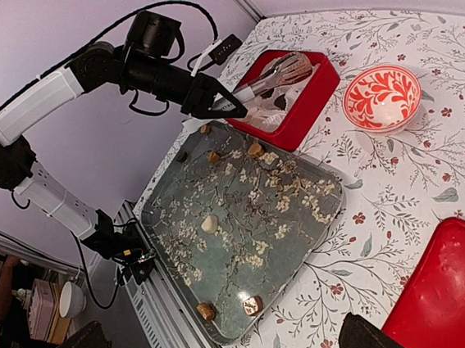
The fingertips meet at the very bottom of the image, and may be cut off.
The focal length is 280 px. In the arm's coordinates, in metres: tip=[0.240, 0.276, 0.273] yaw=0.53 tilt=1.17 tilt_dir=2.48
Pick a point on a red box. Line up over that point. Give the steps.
Red box: at (289, 134)
Spot straight below the gripper: (377, 335)
Error right in the picture ≈ -0.049 m
Error up in the picture ≈ 0.314 m
Picture right, in the arm's axes = (cos(yaw), sin(yaw)) = (cos(0.53), sin(0.53)) = (0.863, 0.506)
Picture up, in the arm's axes = (-sin(yaw), cos(yaw)) = (-0.506, 0.863)
Move = error right · picture right + error up · picture up = -0.049 · (0.863, 0.506) + 0.314 · (-0.506, 0.863) = (-0.201, 0.246) m
New position = tip + move = (0.240, 0.276) + (-0.201, 0.246) = (0.039, 0.522) m
Distance to move = √((-0.201)² + 0.246²) = 0.318 m
Lined up before moving (within 0.02 m)? 0.318 ≥ 0.02, so no
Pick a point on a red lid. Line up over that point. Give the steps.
Red lid: at (435, 317)
Spot straight below the gripper: (377, 335)
Error right in the picture ≈ 0.071 m
Error up in the picture ≈ 0.001 m
Picture right, in the arm's axes = (cos(yaw), sin(yaw)) = (cos(0.53), sin(0.53)) = (0.863, 0.506)
Picture up, in the arm's axes = (-sin(yaw), cos(yaw)) = (-0.506, 0.863)
Move = error right · picture right + error up · picture up = 0.071 · (0.863, 0.506) + 0.001 · (-0.506, 0.863) = (0.061, 0.037) m
New position = tip + move = (0.240, 0.276) + (0.061, 0.037) = (0.301, 0.313) m
Distance to move = √(0.061² + 0.037²) = 0.071 m
Lined up before moving (within 0.02 m)? 0.071 ≥ 0.02, so no
